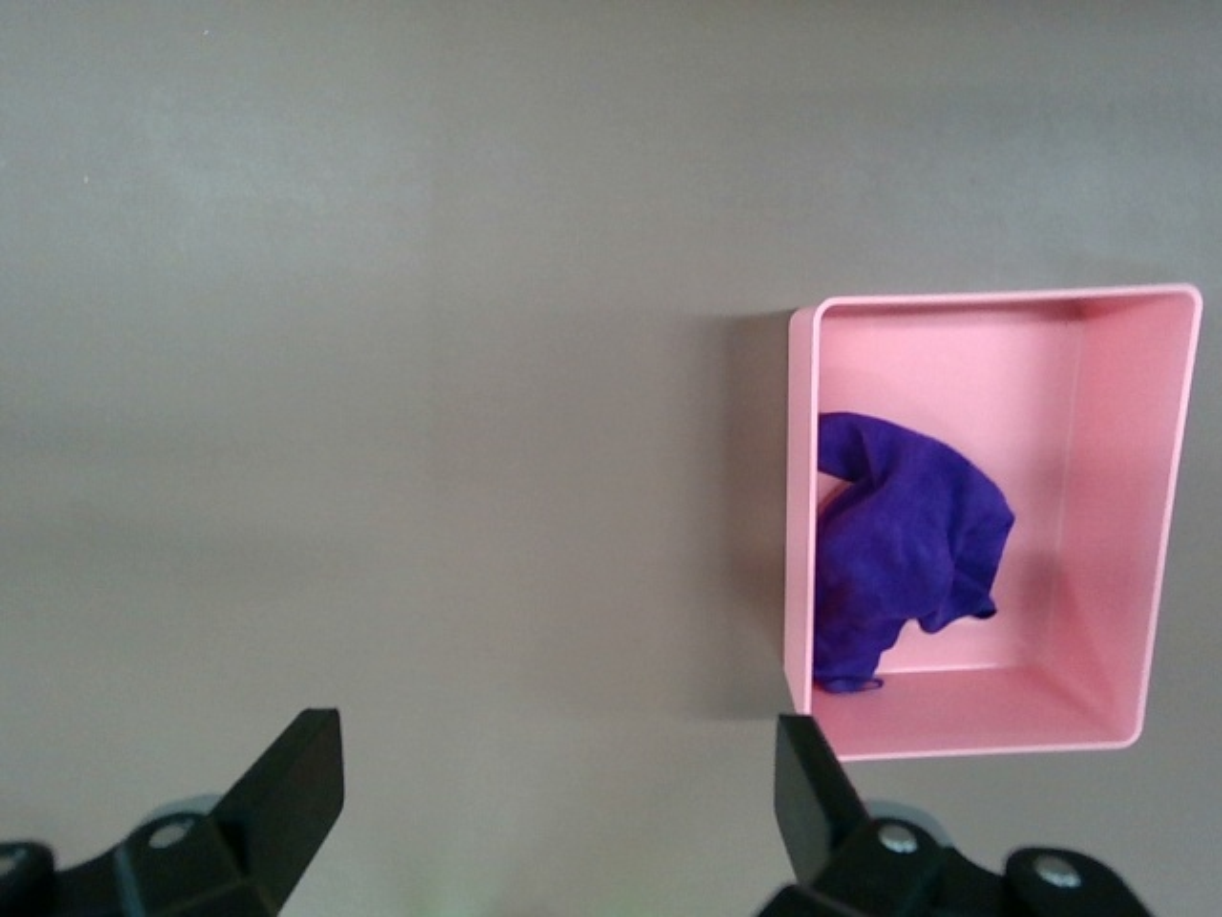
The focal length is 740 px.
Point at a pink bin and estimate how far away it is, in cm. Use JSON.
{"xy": [1058, 386], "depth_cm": 56.3}
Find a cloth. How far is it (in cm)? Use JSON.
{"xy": [909, 543], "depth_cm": 54.8}
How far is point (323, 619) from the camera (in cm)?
59.5
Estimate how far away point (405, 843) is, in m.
0.64
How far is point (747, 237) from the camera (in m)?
0.53
